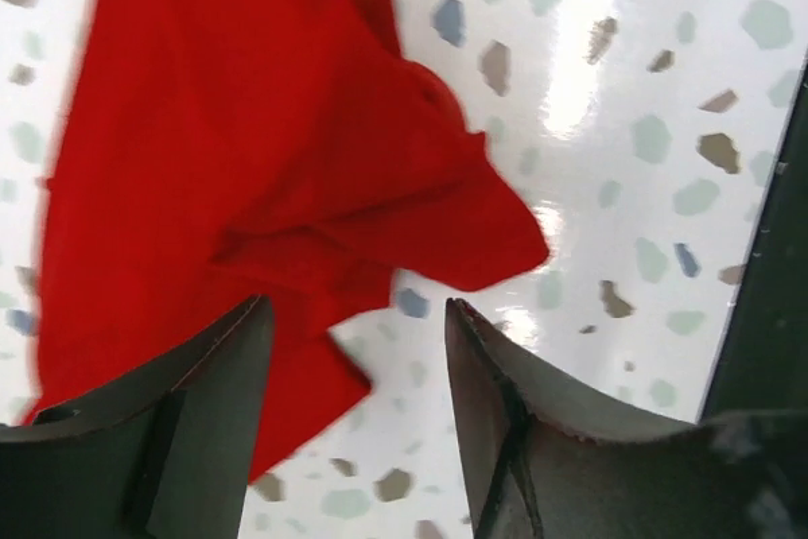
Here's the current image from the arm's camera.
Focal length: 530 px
After going 2 inches forward, am I still short of the red cloth @ <256, 81>? (Y/N)

Y.

The red cloth @ <256, 81>, left or right of the fingertips, and how much (inches)?

left: 1.7

